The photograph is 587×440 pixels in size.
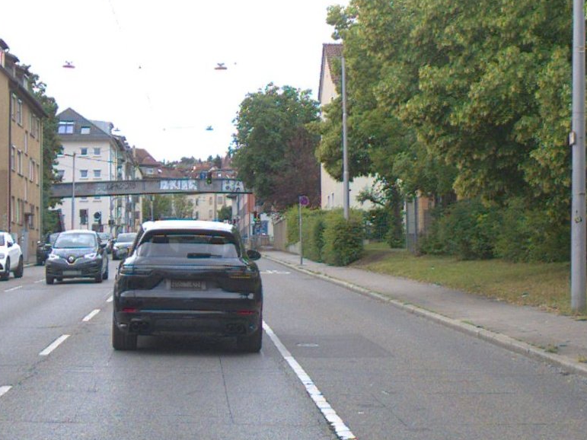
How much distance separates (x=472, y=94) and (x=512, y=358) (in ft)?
33.7

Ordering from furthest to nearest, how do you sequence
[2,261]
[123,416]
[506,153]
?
1. [2,261]
2. [506,153]
3. [123,416]

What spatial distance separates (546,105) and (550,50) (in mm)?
2225

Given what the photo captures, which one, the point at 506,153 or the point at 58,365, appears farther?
the point at 506,153

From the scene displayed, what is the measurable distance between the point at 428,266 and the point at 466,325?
19.6 meters

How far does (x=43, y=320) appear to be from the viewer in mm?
21606

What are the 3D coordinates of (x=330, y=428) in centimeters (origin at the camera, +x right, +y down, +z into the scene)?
(30, 162, 1005)

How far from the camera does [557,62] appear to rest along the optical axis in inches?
922

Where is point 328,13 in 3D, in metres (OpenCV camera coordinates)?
(1.74, -9.91, 62.04)

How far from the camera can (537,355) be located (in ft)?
51.8

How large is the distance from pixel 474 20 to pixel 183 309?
1414 centimetres

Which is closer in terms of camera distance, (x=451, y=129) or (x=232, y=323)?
(x=232, y=323)

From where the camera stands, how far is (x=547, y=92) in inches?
977

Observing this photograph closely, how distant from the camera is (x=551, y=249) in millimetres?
31654

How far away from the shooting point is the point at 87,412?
10.7 meters

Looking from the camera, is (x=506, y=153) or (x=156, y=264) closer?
(x=156, y=264)

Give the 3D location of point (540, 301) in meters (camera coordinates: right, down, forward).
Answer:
(4.65, 1.48, 23.57)

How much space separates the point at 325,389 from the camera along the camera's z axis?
12522 mm

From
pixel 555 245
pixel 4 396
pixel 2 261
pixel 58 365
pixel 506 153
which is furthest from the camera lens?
pixel 2 261

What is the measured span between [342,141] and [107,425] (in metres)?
51.1

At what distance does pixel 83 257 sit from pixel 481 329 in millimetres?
20867

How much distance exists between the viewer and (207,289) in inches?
585

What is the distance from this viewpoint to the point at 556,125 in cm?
2377
